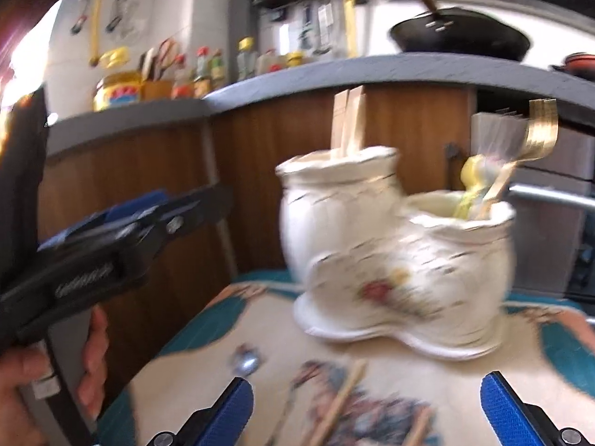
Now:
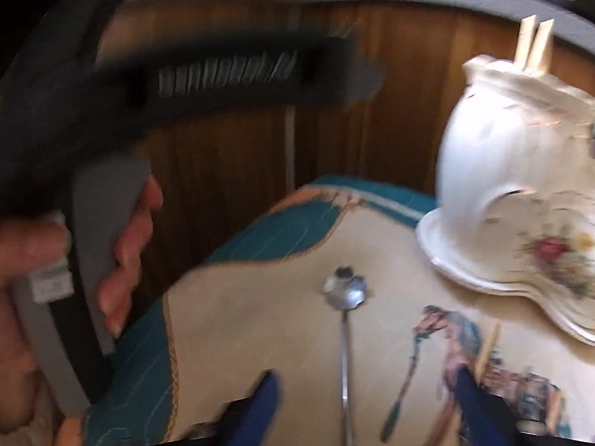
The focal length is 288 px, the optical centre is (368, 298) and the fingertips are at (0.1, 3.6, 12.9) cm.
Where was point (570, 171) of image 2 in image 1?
[366, 224]
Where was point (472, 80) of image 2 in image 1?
[286, 181]
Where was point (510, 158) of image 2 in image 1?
[311, 235]
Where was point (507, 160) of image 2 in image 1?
[310, 238]
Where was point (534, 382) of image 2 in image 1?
[400, 404]
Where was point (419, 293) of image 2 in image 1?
[301, 353]
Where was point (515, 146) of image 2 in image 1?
[311, 225]
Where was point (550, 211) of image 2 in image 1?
[357, 262]
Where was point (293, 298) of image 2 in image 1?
[209, 373]
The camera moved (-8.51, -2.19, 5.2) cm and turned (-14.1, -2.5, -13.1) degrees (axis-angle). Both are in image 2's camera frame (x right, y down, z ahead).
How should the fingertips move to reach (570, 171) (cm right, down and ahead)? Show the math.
Match in image 1: (366, 224)
Lens distortion: too large to triangulate
Depth by eye ≈ 11.1 cm
Right of the camera ≈ 10.5 cm
Down from the camera ≈ -6.6 cm
From the fingertips = (right, down, depth) - fingertips = (10.5, -6.6, 11.1) - (0.1, 3.6, 12.9) = (10.4, -10.2, -1.8) cm
Between the fingers? no
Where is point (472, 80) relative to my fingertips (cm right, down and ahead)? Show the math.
Match in image 1: (286, 181)
Lens distortion: too large to triangulate
Depth by eye ≈ 11.9 cm
Right of the camera ≈ 5.9 cm
Down from the camera ≈ -12.2 cm
From the fingertips = (right, down, depth) - fingertips = (5.9, -12.2, 11.9) - (0.1, 3.6, 12.9) = (5.8, -15.8, -1.0) cm
Between the fingers? no
